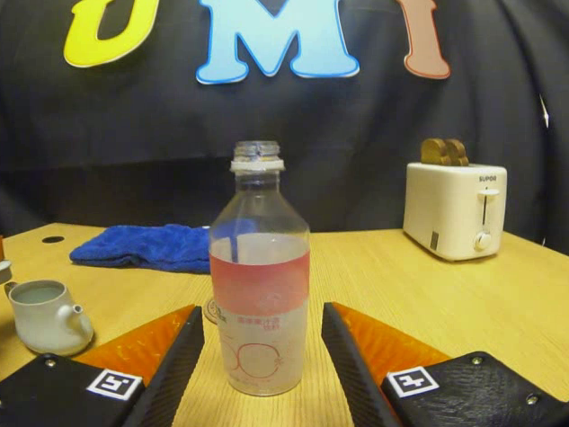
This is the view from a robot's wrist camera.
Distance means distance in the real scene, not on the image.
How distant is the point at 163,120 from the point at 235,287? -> About 56.2 cm.
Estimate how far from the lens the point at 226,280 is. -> About 14.1 cm.
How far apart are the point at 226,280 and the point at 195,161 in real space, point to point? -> About 50.6 cm.
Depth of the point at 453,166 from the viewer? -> About 40.8 cm.
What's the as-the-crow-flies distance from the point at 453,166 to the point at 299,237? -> About 39.3 cm.
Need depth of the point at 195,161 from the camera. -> About 58.9 cm.
